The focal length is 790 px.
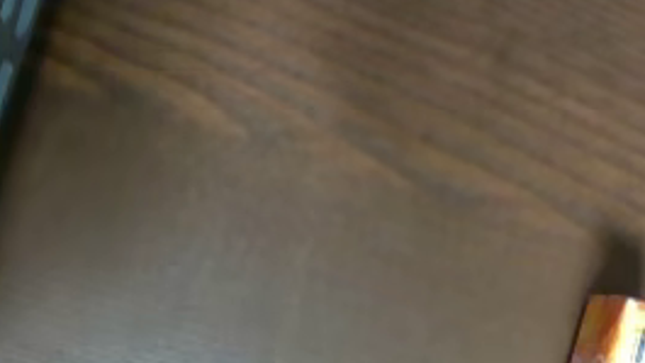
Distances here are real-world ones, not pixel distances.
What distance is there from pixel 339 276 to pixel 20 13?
15.3 centimetres

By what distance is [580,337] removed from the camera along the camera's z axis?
0.337 metres

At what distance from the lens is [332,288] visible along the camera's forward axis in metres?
0.344

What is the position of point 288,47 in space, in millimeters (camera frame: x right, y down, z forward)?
(-13, -57, 353)

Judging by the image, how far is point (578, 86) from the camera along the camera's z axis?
1.166 feet

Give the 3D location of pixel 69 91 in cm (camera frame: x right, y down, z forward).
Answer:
(-10.0, -3.6, 34.9)

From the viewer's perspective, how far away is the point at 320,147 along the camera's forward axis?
0.349 m

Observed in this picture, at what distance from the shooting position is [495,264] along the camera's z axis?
1.137 feet

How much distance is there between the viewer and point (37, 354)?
0.338m

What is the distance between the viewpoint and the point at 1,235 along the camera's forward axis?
1.124ft

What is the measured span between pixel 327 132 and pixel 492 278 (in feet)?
0.318

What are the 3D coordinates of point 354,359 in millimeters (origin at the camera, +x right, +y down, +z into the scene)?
(14, 77, 341)

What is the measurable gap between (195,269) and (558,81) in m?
0.180

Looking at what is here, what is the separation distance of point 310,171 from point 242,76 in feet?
0.161

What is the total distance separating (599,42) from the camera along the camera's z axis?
1.173 ft

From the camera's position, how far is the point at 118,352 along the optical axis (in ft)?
1.113

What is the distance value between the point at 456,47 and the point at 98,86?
151 millimetres

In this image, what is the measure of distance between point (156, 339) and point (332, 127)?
0.114 meters
